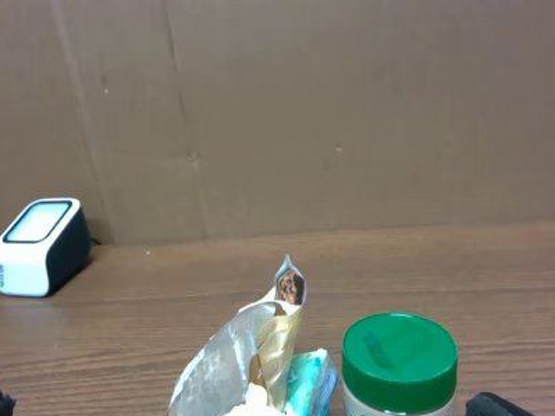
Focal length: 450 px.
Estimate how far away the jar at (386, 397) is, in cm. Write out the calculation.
Actual size ≈ 6.0 cm
Edges: (344, 397), (452, 397)
Size in the image = 452 - 344 = 108 px
Distance = focal length · actual size / size in the image = 450 · 6.0 / 108 = 25.0 cm
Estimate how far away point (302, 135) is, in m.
0.583
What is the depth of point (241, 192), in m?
0.629
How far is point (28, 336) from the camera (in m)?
0.482
